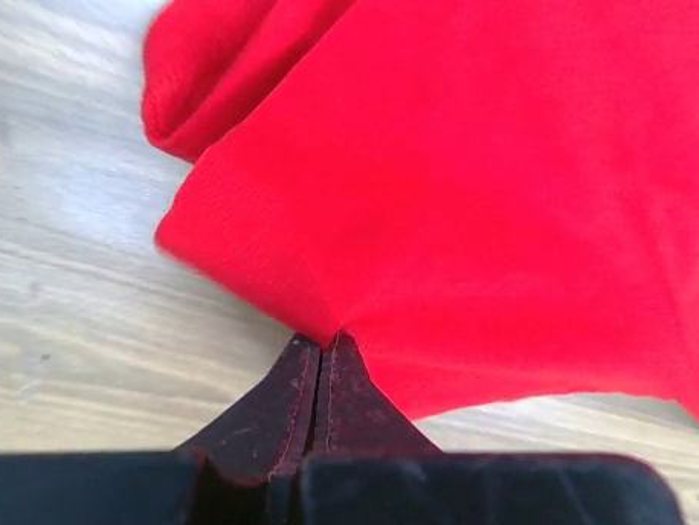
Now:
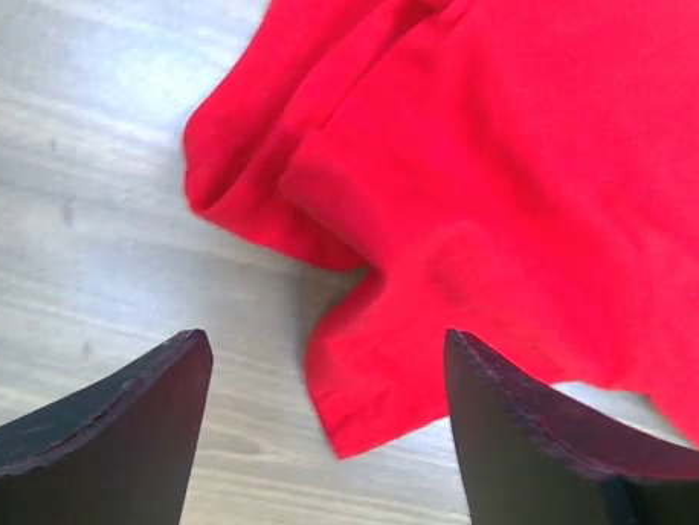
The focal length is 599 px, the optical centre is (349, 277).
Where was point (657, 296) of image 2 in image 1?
[677, 258]
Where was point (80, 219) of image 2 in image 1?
[17, 135]
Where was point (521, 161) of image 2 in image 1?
[544, 94]
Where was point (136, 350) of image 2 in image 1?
[90, 290]
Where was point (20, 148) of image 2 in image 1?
out of view
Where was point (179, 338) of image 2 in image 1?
on the gripper
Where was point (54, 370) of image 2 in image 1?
out of view
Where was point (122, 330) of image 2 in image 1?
[74, 267]
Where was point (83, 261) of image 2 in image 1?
[25, 187]
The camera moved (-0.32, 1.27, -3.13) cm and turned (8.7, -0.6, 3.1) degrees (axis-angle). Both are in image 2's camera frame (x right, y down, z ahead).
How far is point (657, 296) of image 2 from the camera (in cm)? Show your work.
Same point in image 1: (677, 258)
Lens distortion: small
With the camera's turn undone = (677, 258) rotated by (-8.7, 0.6, -3.1) degrees = (688, 331)
Disparity in y = 331 - 296 = 35 px
Pixels from centre = 331 - 277 = 54 px
Depth = (focal length · move down - pixels from centre · move ahead) / disparity = (599 · 1.27 - 54 · (-3.13)) / 35 = (760.73 - (-169.02)) / 35 = 929.75 / 35 = 26.6 cm
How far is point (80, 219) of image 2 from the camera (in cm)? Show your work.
Same point in image 1: (17, 135)
Lens distortion: small
With the camera's turn undone = (17, 135) rotated by (-8.7, 0.6, -3.1) degrees = (28, 246)
Disparity in x = 28 - 80 = -52 px
Pixels from centre = 28 - 349 = -321 px
Depth = (focal length · move right - pixels from centre · move ahead) / disparity = (599 · (-0.32) - (-321) · (-3.13)) / (-52) = (-191.68 - 1004.73) / (-52) = -1196.41 / (-52) = 23.0 cm
